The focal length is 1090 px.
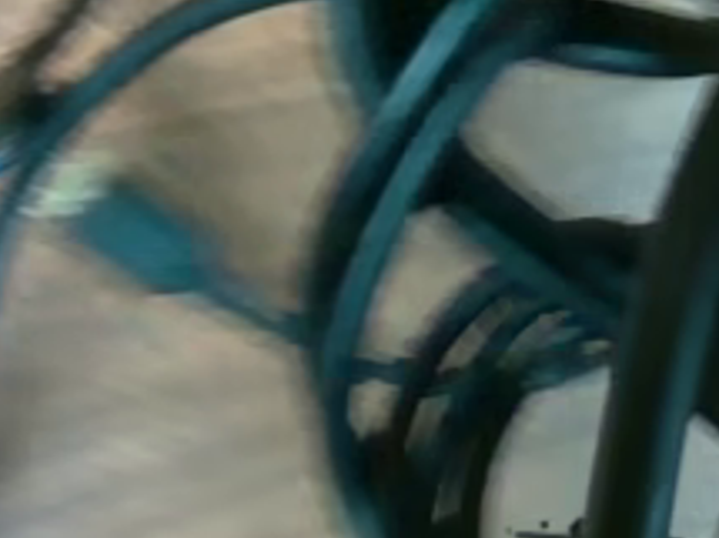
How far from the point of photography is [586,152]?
254mm

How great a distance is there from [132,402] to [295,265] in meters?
0.04

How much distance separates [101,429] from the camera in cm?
22.6

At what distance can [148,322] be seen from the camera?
8.98 inches

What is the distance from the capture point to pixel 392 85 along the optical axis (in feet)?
0.43

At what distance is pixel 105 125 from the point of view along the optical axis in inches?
8.91

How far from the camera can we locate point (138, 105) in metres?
0.23

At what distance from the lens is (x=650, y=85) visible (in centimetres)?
25.8

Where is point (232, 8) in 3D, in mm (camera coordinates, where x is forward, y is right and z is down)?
(227, -24, -53)

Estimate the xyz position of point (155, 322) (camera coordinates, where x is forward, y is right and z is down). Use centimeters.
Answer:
(22.8, -3.8, 1.0)

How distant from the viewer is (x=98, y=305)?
0.740ft

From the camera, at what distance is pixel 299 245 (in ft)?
0.77

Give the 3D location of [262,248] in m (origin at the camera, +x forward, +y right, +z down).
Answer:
(0.234, -0.018, -0.004)

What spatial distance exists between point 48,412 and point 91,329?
0.056 feet

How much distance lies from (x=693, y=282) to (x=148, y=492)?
6.52 inches
